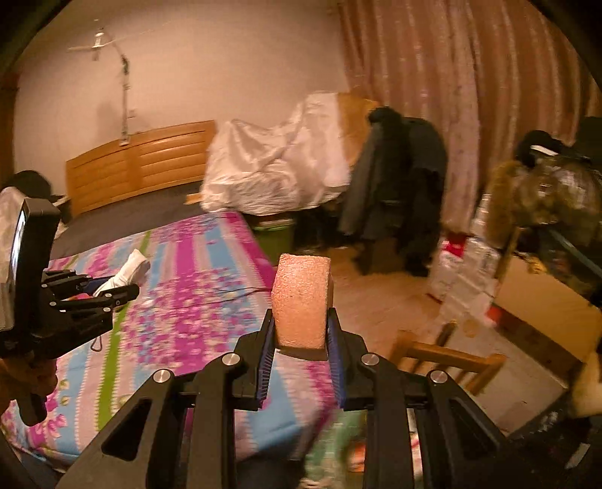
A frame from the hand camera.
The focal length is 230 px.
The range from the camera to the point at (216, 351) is 38.2 centimetres.
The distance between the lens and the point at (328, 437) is 24.3 centimetres.
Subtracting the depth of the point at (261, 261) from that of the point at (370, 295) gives 63.4 centimetres.
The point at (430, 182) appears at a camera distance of 95.7 centimetres.
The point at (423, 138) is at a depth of 90.6 centimetres.
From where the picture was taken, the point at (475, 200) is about 86.6 centimetres away.
